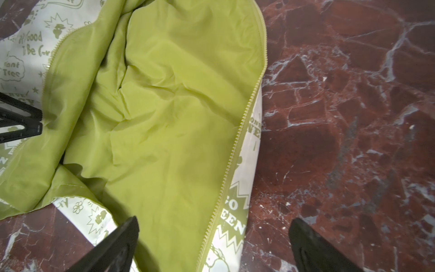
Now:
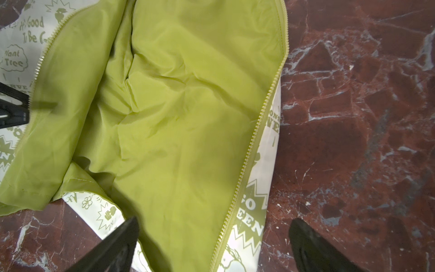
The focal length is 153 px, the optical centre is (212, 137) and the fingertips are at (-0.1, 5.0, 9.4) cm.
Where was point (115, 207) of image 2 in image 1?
[105, 211]
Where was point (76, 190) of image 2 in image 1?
[67, 195]
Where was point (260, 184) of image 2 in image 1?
[242, 185]
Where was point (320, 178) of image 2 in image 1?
[299, 180]
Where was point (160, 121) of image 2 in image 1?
[151, 127]
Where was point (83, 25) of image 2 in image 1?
[75, 41]
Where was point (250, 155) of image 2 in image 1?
[233, 158]
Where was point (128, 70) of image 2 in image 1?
[121, 81]
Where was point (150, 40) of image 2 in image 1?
[142, 53]
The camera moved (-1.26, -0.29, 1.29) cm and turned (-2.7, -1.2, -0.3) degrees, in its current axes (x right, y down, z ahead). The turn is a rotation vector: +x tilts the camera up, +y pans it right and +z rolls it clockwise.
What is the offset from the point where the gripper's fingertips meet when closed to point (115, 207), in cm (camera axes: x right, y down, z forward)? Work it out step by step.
Match in image 1: (105, 211)
Lens distortion: small
With the camera's turn undone = (105, 211) rotated by (2.7, 1.2, 0.3) degrees = (112, 201)
Shift in y = 201 − 207 = -6 px, too small to triangulate
Estimated depth ≈ 18.9 cm
Right of the camera ≈ -11.9 cm
Down from the camera ≈ 8.2 cm
From the fingertips = (right, down, depth) − fingertips = (-11.9, 8.2, 18.9) − (-0.1, 5.0, 9.4) = (-11.8, 3.2, 9.5) cm
Between the fingers? no
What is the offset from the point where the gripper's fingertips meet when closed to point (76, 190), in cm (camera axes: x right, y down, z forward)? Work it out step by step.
Match in image 1: (67, 195)
Lens distortion: small
With the camera's turn undone = (67, 195) rotated by (2.7, 1.2, 0.3) degrees = (75, 185)
Shift in y = 185 − 190 = -5 px, too small to triangulate
Estimated depth ≈ 18.8 cm
Right of the camera ≈ -16.7 cm
Down from the camera ≈ 6.1 cm
From the fingertips = (right, down, depth) − fingertips = (-16.7, 6.1, 18.8) − (-0.1, 5.0, 9.4) = (-16.6, 1.1, 9.4) cm
Between the fingers? no
